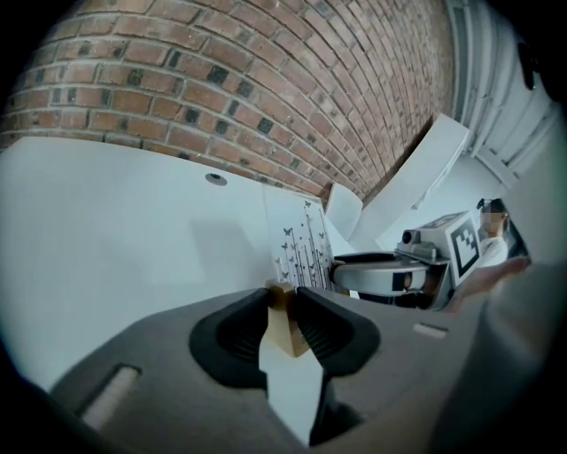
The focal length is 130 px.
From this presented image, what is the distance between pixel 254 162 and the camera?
0.416 m

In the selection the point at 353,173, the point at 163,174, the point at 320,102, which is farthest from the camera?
the point at 353,173

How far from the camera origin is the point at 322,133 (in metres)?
0.427

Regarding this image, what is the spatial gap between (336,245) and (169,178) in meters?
0.499

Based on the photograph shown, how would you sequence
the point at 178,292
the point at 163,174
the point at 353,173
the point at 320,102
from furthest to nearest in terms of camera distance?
the point at 353,173, the point at 320,102, the point at 163,174, the point at 178,292

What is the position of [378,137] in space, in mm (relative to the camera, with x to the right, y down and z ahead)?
(497, -458, 538)

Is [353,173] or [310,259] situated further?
[353,173]

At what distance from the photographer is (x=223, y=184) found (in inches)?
12.51

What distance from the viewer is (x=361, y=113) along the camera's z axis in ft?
1.329

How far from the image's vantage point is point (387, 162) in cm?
74.1

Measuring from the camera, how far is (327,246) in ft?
0.483

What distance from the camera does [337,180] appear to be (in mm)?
663

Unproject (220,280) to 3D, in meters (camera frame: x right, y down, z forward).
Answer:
(-0.081, 0.071, 0.157)

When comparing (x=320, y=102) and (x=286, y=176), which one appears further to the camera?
(x=286, y=176)

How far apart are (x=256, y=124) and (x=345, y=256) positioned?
0.400 metres

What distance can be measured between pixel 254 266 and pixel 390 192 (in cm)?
105.8

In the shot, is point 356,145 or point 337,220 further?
point 337,220

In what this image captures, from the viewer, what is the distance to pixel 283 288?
0.322 feet

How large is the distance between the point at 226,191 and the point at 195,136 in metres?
0.185

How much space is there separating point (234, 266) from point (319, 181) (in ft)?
1.851

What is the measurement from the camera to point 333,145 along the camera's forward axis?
48.7 centimetres

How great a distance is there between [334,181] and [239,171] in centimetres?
48.0

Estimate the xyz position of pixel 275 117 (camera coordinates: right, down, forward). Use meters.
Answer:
(-0.023, -0.317, 0.331)
